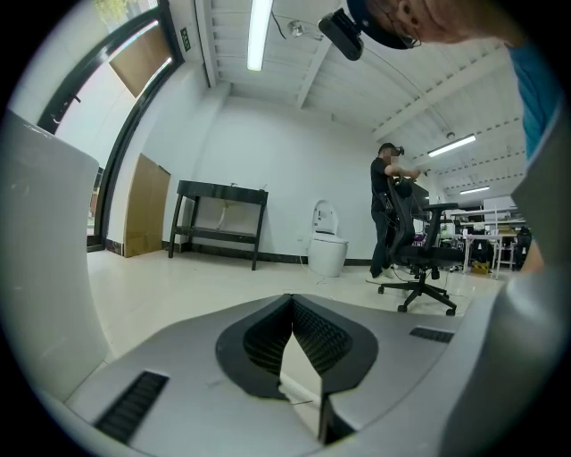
Give the pixel coordinates of a black table.
=> <219, 220>
How far apart, point to point, are the spot at pixel <184, 169> and the spot at pixel <247, 177>?
=> Approximately 0.91 metres.
